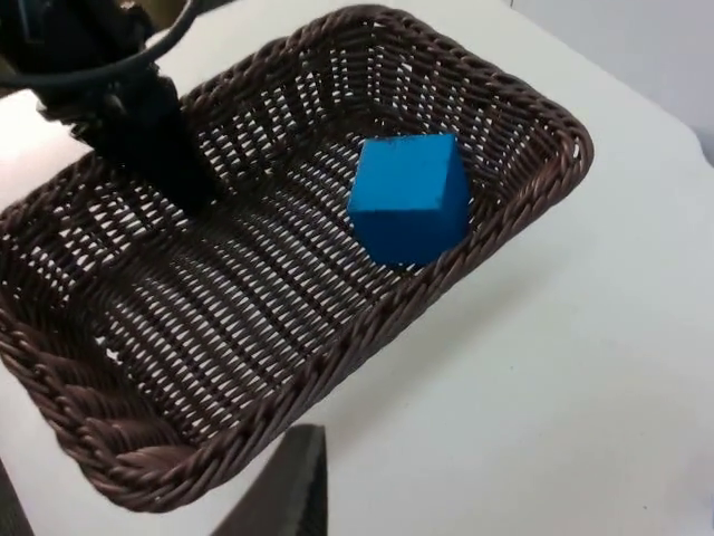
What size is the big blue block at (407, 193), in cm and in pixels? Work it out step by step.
Real size ≈ 7.2 cm
Endpoints: (405, 137), (411, 263)
Size in pixels = √((411 - 405)² + (263 - 137)²) = 126 px
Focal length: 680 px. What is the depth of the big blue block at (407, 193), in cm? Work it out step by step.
Depth = focal length · real size / size in pixels = 680 · 7.2 / 126 = 38.9 cm
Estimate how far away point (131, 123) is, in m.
0.349
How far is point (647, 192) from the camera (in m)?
0.646
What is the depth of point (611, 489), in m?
0.486
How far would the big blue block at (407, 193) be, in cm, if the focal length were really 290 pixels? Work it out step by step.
Depth = focal length · real size / size in pixels = 290 · 7.2 / 126 = 16.6 cm
